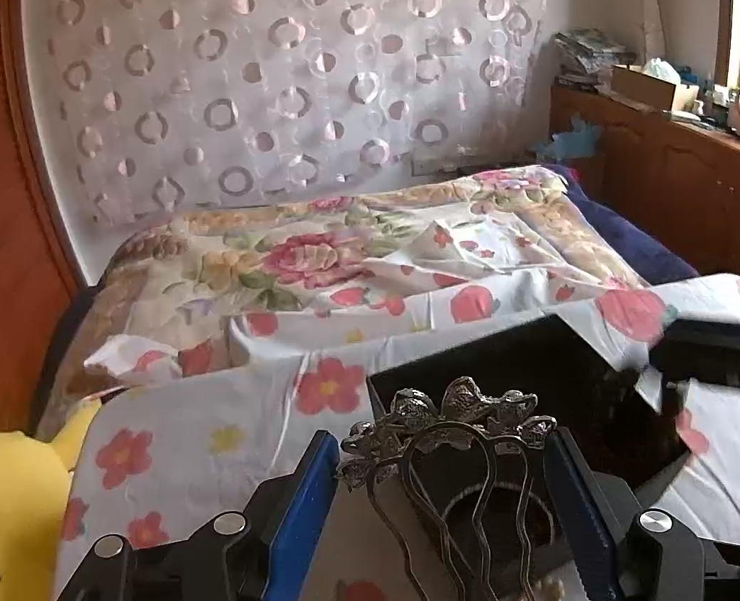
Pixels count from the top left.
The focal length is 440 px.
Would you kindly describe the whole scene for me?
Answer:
A gripper holds a silver, ornate hair accessory with wavy prongs in front of an open black box on a flower-printed white cloth. Behind it is a bed with a floral cover against a decorated wall. A wooden cabinet with assorted items on top stands on the right.
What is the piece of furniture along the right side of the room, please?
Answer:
A wooden cabinet
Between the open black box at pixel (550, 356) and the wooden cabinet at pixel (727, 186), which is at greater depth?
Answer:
the wooden cabinet
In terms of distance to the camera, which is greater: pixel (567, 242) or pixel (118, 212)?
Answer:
That would be pixel (118, 212).
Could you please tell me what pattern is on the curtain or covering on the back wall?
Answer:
Circles and rings
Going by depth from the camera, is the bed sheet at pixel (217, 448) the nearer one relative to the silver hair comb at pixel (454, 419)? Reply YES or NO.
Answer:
NO
